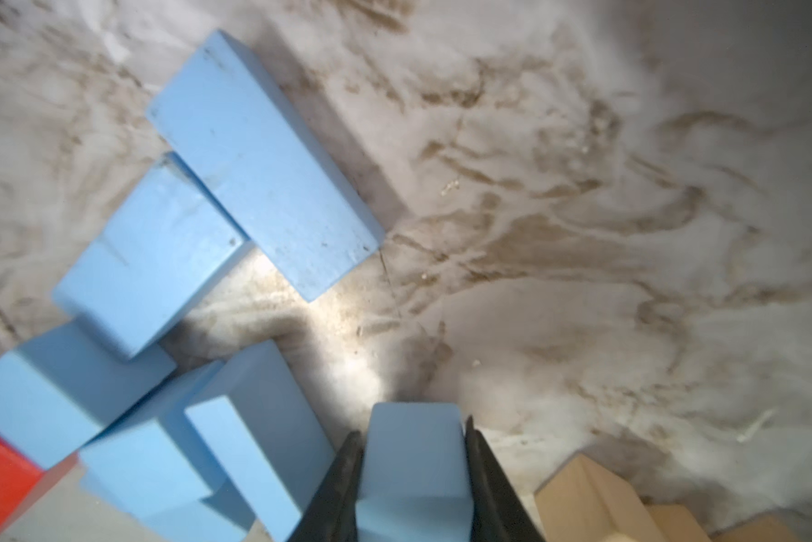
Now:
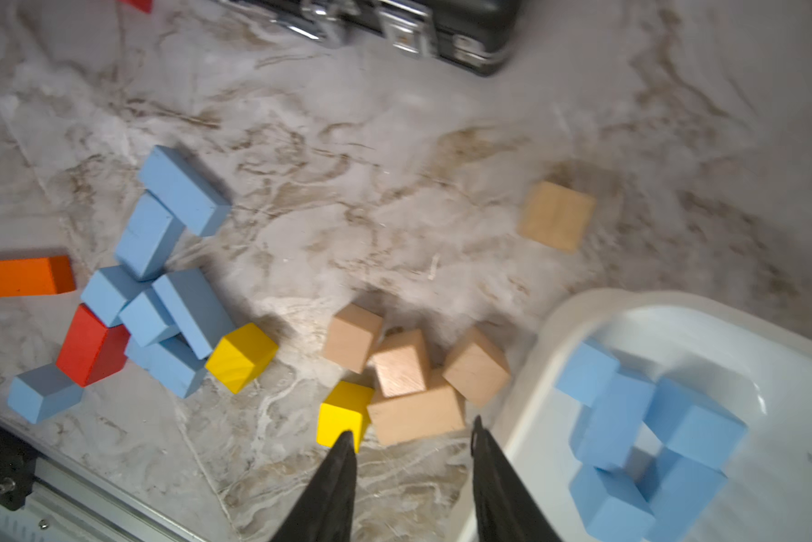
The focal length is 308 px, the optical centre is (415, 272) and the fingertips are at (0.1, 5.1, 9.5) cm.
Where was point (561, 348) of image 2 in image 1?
out of view
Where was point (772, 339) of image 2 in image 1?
out of view
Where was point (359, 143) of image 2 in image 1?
[743, 172]
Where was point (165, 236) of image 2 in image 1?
[213, 276]
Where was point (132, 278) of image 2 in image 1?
[109, 355]
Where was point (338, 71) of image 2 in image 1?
out of view
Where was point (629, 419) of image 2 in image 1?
out of view
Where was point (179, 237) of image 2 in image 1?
[233, 269]
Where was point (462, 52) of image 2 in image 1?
out of view
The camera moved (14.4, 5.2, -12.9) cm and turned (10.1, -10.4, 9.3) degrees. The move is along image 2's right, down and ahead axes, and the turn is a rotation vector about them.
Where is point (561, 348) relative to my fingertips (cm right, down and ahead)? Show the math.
In image 1: out of view, so can't triangulate
Estimated depth ≈ 14.0 cm
Right of the camera ≈ 6.6 cm
Down from the camera ≈ 3.2 cm
From the fingertips = (right, down, depth) − fingertips = (6.6, 3.2, 14.0) − (0.1, 5.1, 9.5) = (6.5, -1.9, 4.5) cm
Is that point where the fingertips would close? no
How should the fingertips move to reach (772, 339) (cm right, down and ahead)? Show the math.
In image 1: out of view, so can't triangulate
Estimated depth ≈ 12.6 cm
Right of the camera ≈ 14.7 cm
Down from the camera ≈ 2.6 cm
From the fingertips = (right, down, depth) − fingertips = (14.7, 2.6, 12.6) − (0.1, 5.1, 9.5) = (14.6, -2.5, 3.1) cm
Is that point where the fingertips would close? no
